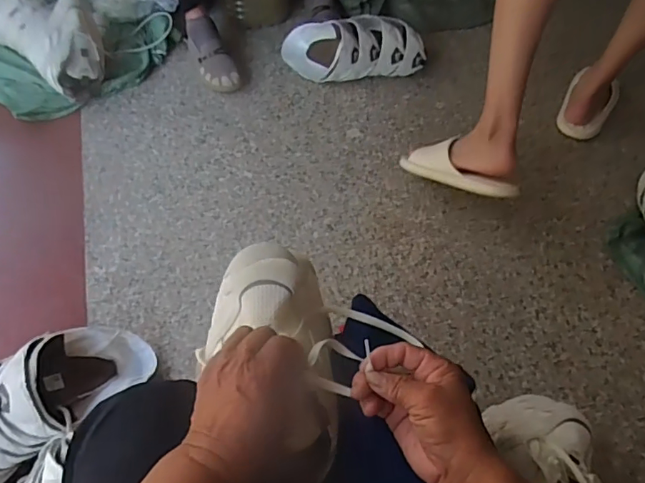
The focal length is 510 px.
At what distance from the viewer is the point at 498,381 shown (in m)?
0.905

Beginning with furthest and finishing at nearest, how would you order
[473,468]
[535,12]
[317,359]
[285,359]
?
[535,12], [317,359], [285,359], [473,468]

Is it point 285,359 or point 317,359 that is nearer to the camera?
point 285,359

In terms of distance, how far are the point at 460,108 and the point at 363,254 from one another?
546mm

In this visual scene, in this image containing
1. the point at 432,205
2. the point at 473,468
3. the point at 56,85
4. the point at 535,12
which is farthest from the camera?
the point at 56,85

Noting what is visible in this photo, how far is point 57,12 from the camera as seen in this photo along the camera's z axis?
1.221 meters

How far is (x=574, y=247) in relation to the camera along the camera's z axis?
1.073 metres

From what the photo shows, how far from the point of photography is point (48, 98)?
1275mm

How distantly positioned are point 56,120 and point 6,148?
0.131 metres

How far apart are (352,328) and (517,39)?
0.700 m

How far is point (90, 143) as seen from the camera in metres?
1.201

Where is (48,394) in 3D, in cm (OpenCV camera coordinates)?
(-42.2, 23.8, 78.6)

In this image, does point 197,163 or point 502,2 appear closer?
point 502,2

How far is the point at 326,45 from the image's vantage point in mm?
1367

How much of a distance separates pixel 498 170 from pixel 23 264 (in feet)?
3.157

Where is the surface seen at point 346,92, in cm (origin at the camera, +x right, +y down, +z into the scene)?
(6.5, -39.5, 134.7)

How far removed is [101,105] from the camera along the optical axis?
127.5 centimetres

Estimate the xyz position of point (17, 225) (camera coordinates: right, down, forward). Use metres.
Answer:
(-0.640, -0.034, 1.073)

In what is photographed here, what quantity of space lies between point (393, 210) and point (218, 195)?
38.8 centimetres

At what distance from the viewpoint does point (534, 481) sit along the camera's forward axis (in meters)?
0.611

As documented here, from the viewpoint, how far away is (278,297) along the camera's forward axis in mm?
472

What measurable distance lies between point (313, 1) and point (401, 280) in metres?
0.911

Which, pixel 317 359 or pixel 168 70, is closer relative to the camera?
pixel 317 359
